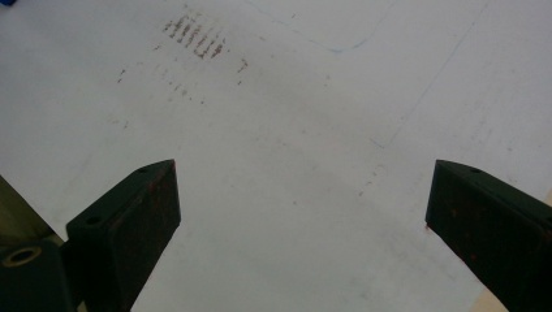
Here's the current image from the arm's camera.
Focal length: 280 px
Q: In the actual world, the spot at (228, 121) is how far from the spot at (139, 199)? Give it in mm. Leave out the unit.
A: 226
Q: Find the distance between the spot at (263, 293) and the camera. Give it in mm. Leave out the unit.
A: 255
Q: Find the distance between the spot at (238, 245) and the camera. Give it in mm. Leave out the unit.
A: 266
